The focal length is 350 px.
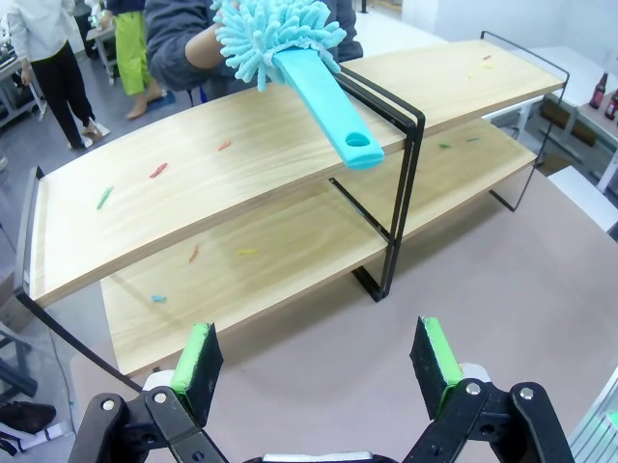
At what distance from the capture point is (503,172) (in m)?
0.571

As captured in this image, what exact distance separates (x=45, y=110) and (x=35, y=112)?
0.282m

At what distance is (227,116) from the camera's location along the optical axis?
15.10 inches

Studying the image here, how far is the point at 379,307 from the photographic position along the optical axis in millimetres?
598

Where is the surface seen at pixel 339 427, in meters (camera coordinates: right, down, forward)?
(0.045, 0.286, 0.471)

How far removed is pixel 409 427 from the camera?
46.2 centimetres

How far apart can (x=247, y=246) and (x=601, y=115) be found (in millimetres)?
1811

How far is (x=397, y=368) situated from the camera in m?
0.525

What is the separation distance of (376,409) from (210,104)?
0.492 meters

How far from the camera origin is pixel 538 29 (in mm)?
1804

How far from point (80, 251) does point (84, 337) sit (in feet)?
5.421

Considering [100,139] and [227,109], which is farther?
[100,139]

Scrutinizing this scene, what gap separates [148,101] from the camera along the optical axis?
2.965 m

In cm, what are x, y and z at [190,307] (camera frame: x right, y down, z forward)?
(-15.4, 9.2, 43.2)

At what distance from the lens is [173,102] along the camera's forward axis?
2970 millimetres

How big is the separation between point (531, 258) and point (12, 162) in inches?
169.15

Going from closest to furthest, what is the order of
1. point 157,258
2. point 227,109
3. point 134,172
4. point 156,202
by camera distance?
point 156,202 < point 134,172 < point 227,109 < point 157,258

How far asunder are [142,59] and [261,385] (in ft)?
9.825

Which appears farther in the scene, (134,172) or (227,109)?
(227,109)

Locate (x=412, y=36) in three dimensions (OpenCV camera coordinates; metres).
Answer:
(0.499, -0.972, 1.455)

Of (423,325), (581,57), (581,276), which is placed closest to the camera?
(423,325)

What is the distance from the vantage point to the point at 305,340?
0.565 metres

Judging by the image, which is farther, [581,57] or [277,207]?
[581,57]
